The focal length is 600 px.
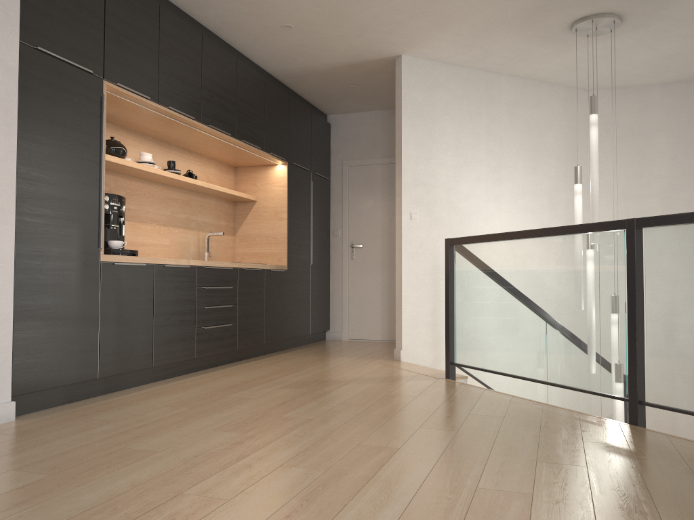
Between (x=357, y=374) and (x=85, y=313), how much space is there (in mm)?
1969

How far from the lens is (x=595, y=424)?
2.92 metres

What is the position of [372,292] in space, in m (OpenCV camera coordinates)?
(0.30, 0.38, 6.99)

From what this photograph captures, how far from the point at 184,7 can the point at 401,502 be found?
3.89 meters

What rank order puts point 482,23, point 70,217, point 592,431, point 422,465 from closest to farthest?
1. point 422,465
2. point 592,431
3. point 70,217
4. point 482,23

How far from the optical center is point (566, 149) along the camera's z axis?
614cm

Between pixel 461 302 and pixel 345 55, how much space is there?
8.31 feet

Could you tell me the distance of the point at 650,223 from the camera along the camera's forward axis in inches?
112

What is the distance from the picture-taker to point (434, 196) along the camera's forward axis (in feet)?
17.8

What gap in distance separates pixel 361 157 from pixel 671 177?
328 cm

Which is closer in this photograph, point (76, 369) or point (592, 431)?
point (592, 431)

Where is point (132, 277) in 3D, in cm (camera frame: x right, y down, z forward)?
(-136, 11, 382)

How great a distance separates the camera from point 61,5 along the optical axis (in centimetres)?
330

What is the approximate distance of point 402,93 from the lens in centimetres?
531

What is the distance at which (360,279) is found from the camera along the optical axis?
704cm

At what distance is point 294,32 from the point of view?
4.84 metres

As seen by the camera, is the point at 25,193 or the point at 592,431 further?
the point at 25,193

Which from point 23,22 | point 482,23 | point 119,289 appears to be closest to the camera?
point 23,22

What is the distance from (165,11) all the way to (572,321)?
3.36m

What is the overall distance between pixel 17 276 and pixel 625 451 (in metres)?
2.93

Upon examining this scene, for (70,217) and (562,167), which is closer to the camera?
(70,217)

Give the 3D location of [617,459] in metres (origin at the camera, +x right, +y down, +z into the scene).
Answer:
(1.05, 0.78, 2.34)

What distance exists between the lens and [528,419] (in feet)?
9.89
